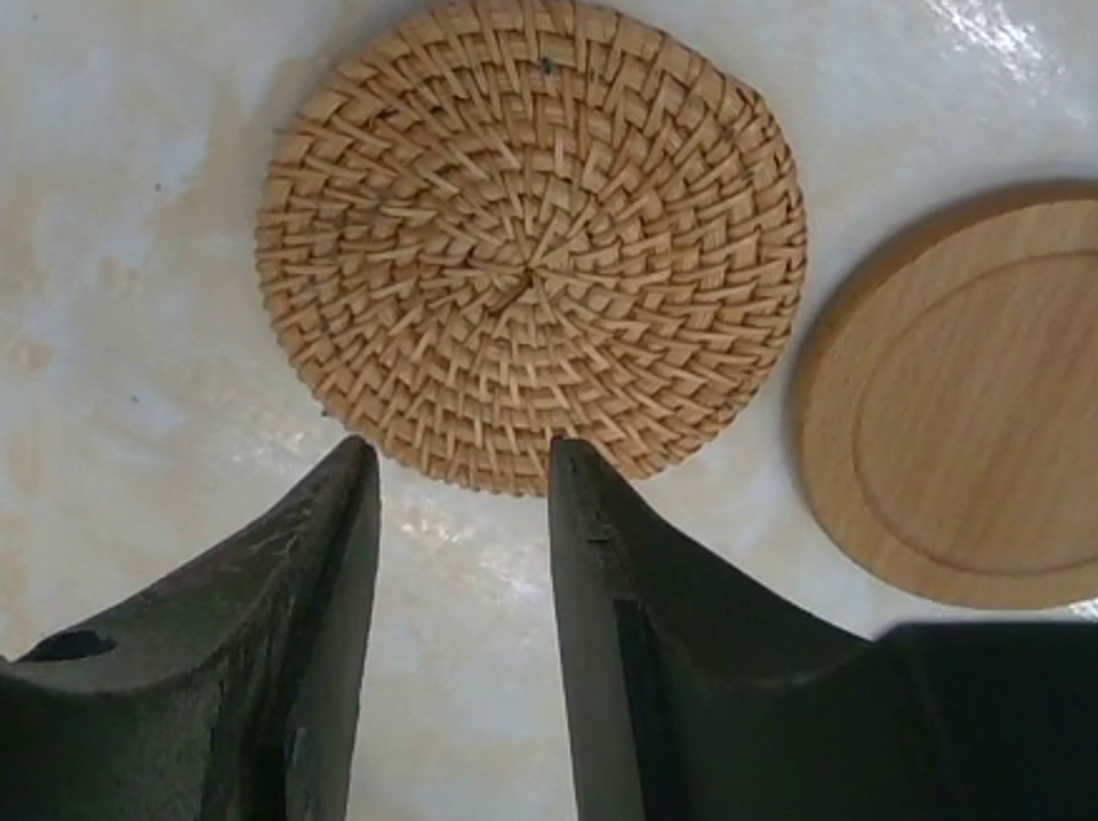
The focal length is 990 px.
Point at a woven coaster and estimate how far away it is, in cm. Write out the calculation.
Position in the image: (531, 237)
Opposite edges: (304, 105), (758, 389)
Size in pixels = sqrt((758 - 304)**2 + (389 - 105)**2) = 536 px
Real size ~ 9.8 cm
Depth = focal length * real size / size in pixels = 990 * 9.8 / 536 = 18.1 cm
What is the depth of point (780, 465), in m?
0.199
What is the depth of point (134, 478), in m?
0.215
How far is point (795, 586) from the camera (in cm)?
21.1
